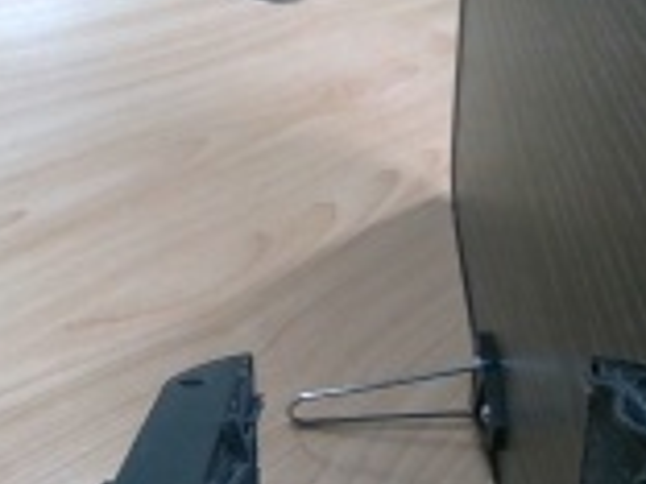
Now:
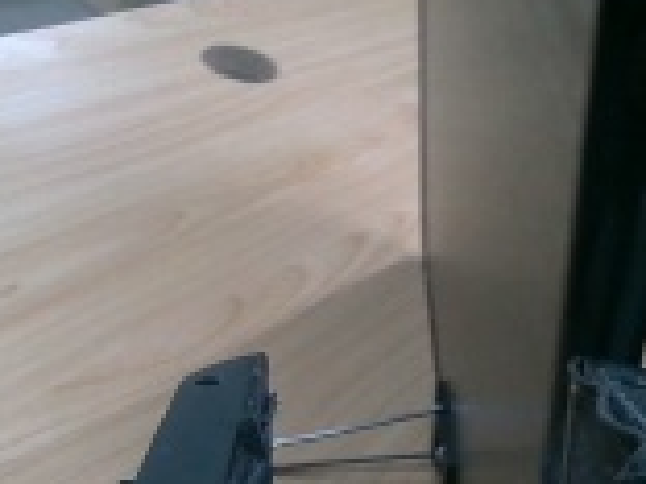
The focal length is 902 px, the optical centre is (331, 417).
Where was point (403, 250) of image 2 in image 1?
[438, 190]
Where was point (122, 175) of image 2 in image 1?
[138, 96]
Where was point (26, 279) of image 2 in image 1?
[35, 205]
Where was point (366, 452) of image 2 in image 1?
[401, 408]
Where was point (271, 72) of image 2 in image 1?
out of view
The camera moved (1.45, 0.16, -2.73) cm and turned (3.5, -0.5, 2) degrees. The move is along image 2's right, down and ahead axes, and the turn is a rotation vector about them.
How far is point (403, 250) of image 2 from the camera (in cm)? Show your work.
Match in image 1: (438, 190)
Lens distortion: small
Corrected for the turn = (438, 190) rotated by (-3.5, 0.5, -2) degrees = (438, 244)
Parallax in x = 438 - 403 = 35 px
Pixels from centre = 438 - 331 = 107 px
Depth = (focal length * move right - pixels from centre * move ahead) / parallax = (902 * 1.45 - 107 * (-2.73)) / 35 = (1307.9 - (-292.11)) / 35 = 1600.01 / 35 = 45.7 cm
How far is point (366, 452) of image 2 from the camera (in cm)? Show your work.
Match in image 1: (401, 408)
Lens distortion: small
Corrected for the turn = (401, 408) rotated by (-3.5, 0.5, -2) degrees = (410, 461)
Parallax in x = 410 - 366 = 44 px
Pixels from centre = 410 - 331 = 79 px
Depth = (focal length * move right - pixels from centre * move ahead) / parallax = (902 * 1.45 - 79 * (-2.73)) / 44 = (1307.9 - (-215.67)) / 44 = 1523.57 / 44 = 34.6 cm
